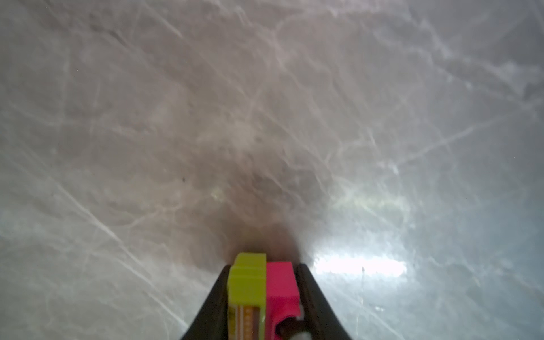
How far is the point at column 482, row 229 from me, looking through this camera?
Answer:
Around 8.8 cm.
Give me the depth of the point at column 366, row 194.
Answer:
Around 8.7 cm.
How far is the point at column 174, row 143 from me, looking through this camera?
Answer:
Around 8.6 cm.
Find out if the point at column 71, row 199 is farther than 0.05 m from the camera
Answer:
Yes.
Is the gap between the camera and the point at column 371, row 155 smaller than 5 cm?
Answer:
No.
